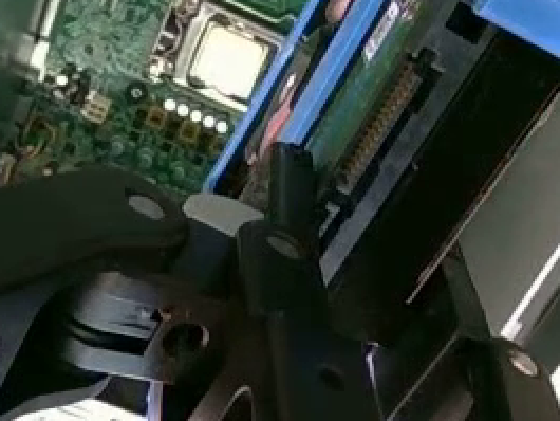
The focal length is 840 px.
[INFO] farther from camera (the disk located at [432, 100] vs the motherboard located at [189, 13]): The motherboard.
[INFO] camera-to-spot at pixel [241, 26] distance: 16.9 inches.
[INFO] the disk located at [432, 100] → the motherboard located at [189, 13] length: 12.4 inches.
